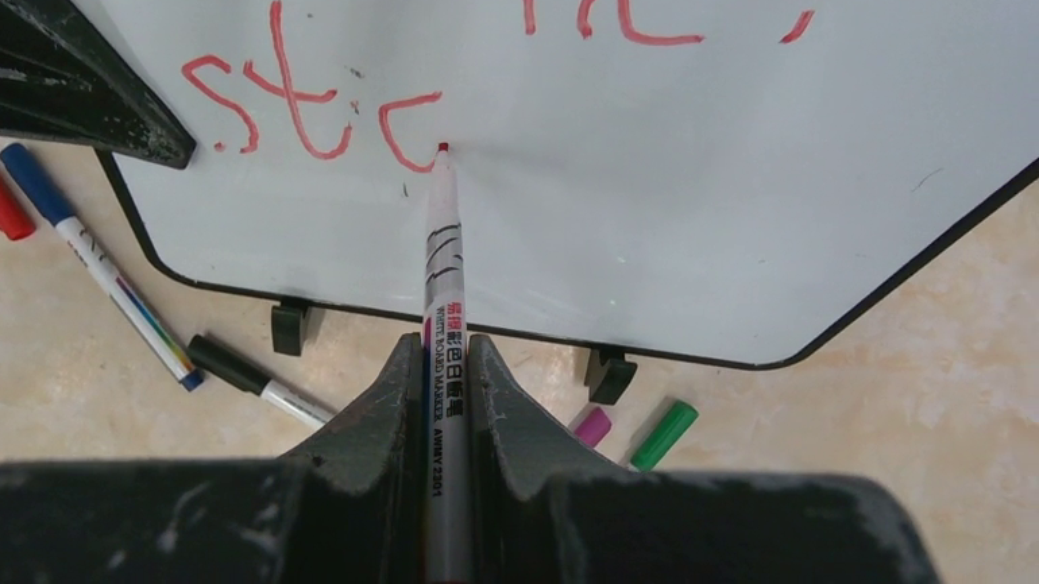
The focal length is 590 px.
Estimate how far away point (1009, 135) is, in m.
0.164
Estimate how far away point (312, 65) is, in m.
0.169
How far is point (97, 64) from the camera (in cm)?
16.3
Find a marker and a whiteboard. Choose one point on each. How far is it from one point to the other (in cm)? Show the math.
Marker: pixel (19, 162), depth ≈ 27.0 cm
Whiteboard: pixel (730, 111), depth ≈ 16.9 cm
Gap in the image plane ≈ 28.7 cm
Depth gap = 27.0 − 16.9 = 10.1 cm
Total distance = √(gap in the image plane² + depth gap²) = √(28.7² + 10.1²) = 30.4 cm
